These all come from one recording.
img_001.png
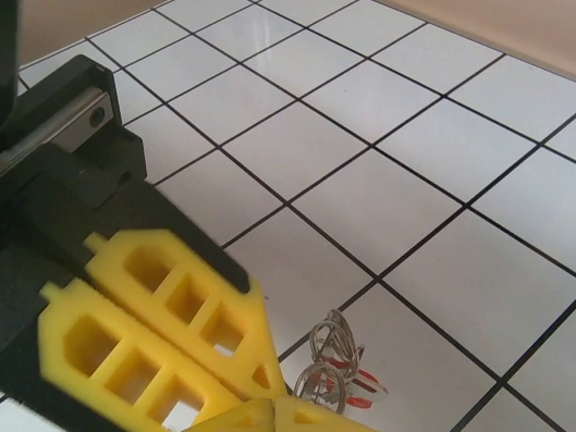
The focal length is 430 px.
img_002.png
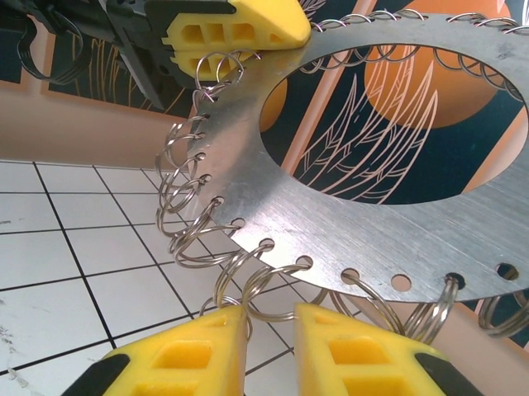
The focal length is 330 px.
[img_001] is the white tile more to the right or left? Right.
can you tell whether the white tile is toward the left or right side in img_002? Left.
